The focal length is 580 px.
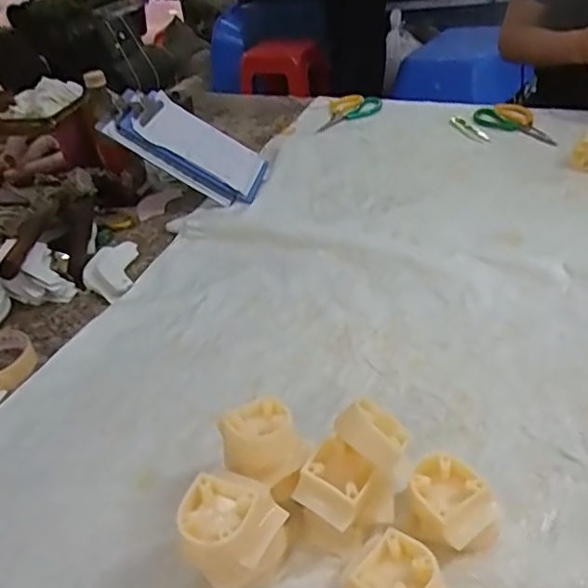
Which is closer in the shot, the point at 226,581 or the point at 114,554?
the point at 226,581

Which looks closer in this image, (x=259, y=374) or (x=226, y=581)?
(x=226, y=581)

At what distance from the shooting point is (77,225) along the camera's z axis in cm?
84.1

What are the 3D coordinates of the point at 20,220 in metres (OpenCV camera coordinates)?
(-0.417, -0.113, 0.879)

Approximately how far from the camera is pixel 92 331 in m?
0.635

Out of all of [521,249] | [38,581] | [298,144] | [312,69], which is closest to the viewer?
[38,581]

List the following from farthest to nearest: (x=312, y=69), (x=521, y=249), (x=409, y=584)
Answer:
(x=312, y=69), (x=521, y=249), (x=409, y=584)

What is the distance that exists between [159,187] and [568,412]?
756 mm

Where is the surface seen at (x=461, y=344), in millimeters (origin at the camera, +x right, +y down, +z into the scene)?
(170, 52, 587)

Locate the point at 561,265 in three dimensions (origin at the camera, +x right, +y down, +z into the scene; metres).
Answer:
(0.307, -0.033, 0.661)

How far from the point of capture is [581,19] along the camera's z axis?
115.1 centimetres

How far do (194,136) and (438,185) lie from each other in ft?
1.318

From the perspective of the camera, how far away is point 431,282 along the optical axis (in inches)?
26.39

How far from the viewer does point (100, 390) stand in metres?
0.559

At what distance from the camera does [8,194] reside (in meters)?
1.002

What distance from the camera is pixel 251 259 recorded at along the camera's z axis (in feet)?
2.412

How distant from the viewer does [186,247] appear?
78.1cm

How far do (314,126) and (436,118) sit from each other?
241 millimetres

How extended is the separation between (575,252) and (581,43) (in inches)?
24.58

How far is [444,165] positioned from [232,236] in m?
0.398

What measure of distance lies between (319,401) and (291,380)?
3.7cm

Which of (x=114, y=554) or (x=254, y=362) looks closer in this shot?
(x=114, y=554)

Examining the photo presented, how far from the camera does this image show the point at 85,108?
3.164 ft
